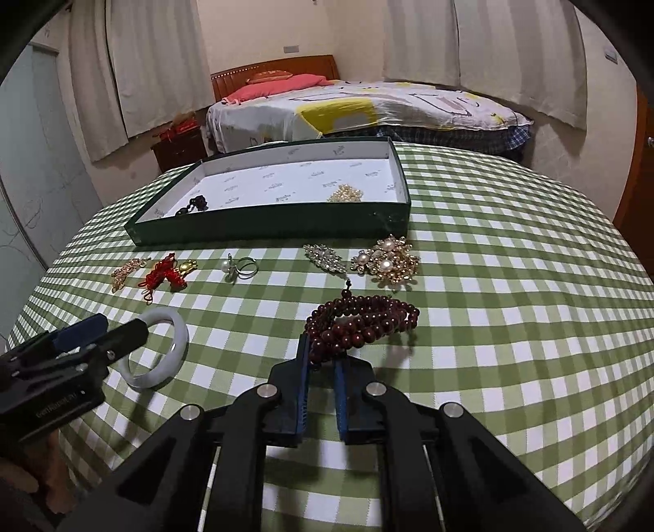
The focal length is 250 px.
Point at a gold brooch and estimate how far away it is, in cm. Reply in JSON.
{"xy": [389, 263], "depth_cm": 16.9}
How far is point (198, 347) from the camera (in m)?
0.153
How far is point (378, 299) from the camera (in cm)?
13.6
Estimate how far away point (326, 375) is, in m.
0.132
